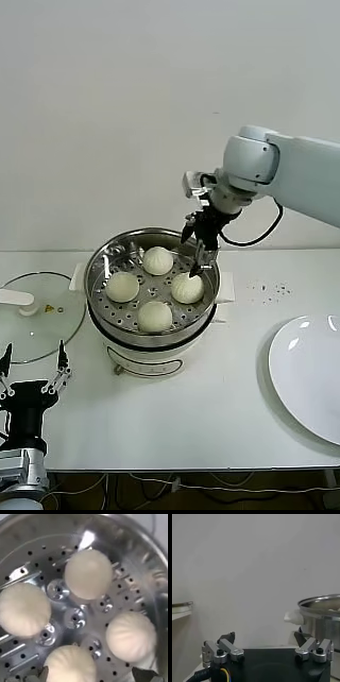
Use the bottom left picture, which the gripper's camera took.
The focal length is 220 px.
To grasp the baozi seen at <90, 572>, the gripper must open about 7.3 centimetres.
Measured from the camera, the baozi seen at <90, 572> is 31.3 centimetres away.
